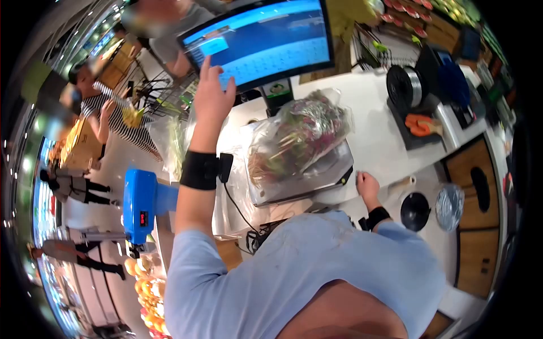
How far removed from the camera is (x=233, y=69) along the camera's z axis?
406mm

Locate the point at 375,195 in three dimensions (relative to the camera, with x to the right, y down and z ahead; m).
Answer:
(0.405, 0.106, 0.522)

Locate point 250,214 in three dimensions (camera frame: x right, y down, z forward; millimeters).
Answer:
(-42, 183, 646)

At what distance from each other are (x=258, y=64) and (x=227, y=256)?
42.27 inches

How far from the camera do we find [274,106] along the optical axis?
67.2 centimetres

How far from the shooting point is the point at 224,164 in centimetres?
39.6

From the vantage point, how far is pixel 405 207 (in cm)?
112.6

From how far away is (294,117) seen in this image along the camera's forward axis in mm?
465

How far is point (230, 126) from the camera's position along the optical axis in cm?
85.2

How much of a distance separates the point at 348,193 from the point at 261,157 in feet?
1.29

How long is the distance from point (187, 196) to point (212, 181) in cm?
6.5

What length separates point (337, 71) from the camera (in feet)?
3.12

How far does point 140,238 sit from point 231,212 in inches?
15.23

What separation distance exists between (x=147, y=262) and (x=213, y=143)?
68.1cm

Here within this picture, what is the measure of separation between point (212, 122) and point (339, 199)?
21.72 inches

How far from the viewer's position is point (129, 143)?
1.06 metres

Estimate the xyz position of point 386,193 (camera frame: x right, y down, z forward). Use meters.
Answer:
(1.152, 0.252, 1.286)

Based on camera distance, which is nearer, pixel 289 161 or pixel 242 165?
pixel 289 161

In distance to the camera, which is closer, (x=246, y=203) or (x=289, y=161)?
(x=289, y=161)

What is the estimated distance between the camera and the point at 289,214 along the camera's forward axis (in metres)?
0.65
